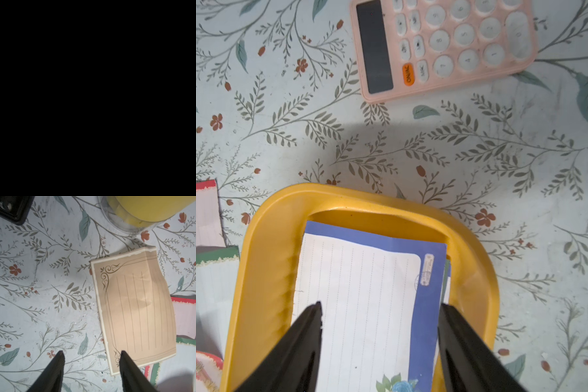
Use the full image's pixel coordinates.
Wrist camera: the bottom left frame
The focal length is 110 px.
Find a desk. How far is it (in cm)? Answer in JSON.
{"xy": [2, 297], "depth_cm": 15.2}
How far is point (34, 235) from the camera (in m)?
0.151
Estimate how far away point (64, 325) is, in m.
0.169
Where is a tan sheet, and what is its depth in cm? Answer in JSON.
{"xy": [134, 311], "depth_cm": 17.4}
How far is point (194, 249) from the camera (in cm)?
19.1
